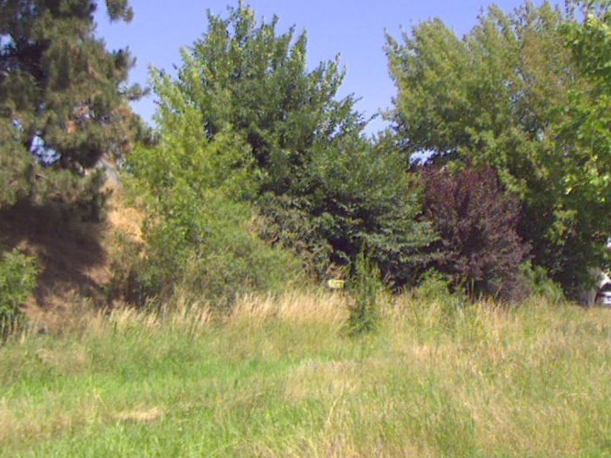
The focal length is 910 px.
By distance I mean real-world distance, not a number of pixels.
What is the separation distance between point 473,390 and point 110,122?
28.5 feet

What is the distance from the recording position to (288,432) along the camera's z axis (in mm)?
7161

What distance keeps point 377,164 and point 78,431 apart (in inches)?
701

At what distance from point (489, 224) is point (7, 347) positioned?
18705 millimetres

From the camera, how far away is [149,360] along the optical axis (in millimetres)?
12976

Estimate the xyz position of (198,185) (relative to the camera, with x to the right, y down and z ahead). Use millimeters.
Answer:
(-2465, -941, 20556)

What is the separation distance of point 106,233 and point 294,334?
5798 mm

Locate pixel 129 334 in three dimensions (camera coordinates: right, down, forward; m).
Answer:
(-2.78, 1.58, 14.01)

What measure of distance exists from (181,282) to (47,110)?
4.97 metres

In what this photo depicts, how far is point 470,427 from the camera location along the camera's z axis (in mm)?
7313

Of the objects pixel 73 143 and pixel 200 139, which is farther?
pixel 200 139

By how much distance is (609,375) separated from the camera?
31.1ft

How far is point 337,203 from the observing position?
24.7 metres

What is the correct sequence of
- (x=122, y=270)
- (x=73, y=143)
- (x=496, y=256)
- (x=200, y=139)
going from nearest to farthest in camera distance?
1. (x=73, y=143)
2. (x=122, y=270)
3. (x=200, y=139)
4. (x=496, y=256)

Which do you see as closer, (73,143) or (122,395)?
(122,395)

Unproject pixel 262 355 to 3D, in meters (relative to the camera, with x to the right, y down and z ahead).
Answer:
(-0.70, 1.93, 14.33)

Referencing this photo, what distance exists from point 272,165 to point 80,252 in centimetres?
775

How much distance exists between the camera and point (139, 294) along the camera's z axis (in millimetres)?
16940

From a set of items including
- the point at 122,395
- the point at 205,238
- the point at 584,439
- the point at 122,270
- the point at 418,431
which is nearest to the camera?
the point at 418,431

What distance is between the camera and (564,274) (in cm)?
4223

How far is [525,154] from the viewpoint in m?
38.5

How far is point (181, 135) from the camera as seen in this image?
960 inches

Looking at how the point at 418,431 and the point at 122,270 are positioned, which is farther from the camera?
the point at 122,270
